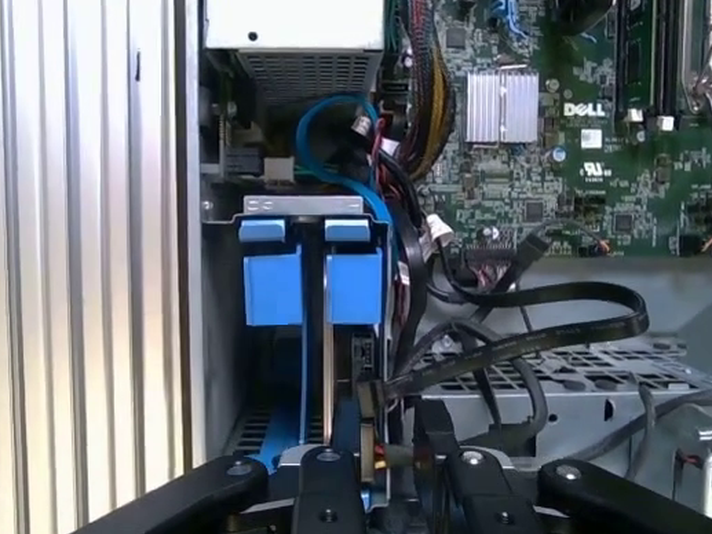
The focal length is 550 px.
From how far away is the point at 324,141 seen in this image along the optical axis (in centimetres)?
27.1

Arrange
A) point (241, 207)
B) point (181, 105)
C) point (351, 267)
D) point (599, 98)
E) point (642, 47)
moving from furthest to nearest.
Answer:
point (599, 98), point (642, 47), point (241, 207), point (351, 267), point (181, 105)

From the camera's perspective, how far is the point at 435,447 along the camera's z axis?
127 millimetres

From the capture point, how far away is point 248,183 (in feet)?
0.77

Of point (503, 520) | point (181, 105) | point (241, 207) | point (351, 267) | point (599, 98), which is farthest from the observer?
point (599, 98)

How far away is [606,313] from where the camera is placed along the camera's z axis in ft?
1.19

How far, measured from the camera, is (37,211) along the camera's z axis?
0.34 m

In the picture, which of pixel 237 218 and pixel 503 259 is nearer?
pixel 237 218

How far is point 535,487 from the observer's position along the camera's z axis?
0.365ft

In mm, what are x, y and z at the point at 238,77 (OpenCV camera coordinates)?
(-47, -75, 213)

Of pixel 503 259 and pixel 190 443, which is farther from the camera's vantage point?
pixel 503 259

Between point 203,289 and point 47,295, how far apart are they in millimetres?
210

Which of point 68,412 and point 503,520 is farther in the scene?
point 68,412

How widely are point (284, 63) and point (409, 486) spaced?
7.17 inches

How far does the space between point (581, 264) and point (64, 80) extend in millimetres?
354

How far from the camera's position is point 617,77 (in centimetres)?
33.3

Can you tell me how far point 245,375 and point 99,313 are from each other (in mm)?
119

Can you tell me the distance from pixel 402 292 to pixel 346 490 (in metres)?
0.15

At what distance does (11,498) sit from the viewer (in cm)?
35.3

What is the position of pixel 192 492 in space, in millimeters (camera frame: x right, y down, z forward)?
(-30, 42, 101)

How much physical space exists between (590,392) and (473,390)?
0.06 m

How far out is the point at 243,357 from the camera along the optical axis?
0.945ft

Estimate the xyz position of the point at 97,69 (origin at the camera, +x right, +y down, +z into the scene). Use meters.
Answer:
(-0.165, -0.126, 0.337)
